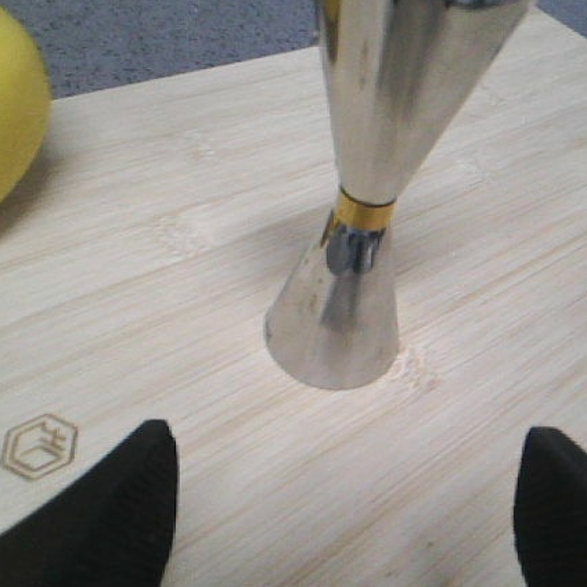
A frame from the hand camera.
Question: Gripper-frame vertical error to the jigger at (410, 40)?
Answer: up by 0.068 m

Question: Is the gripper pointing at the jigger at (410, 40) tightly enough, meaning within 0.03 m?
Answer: no

